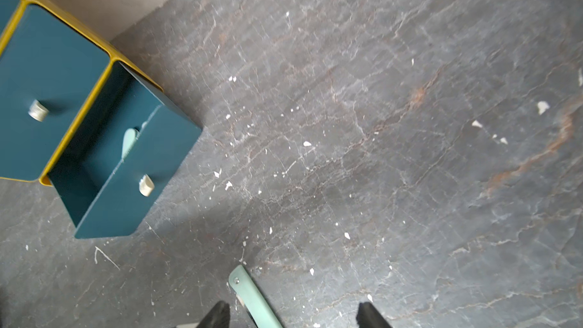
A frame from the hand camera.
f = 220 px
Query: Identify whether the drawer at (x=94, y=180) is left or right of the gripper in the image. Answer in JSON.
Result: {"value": "left"}
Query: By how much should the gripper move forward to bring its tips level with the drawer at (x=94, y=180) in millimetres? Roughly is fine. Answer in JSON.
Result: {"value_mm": 251}
